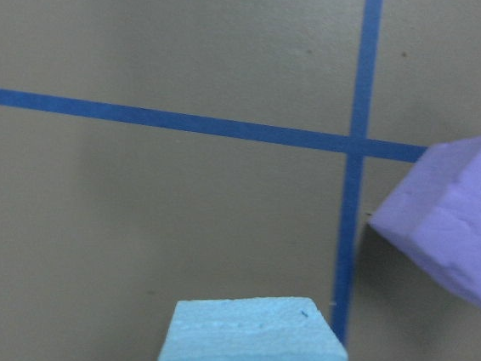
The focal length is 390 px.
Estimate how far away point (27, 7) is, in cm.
24.2
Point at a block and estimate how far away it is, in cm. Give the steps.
Pixel: (268, 345)
Opposite edges: (167, 333), (332, 333)
Span in the image = 332 - 167 = 165 px
Actual span ≈ 6.2 cm
Depth = focal length × actual span / span in the image = 390 × 6.2 / 165 = 14.7 cm
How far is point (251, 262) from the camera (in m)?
0.229
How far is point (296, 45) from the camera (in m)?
0.232
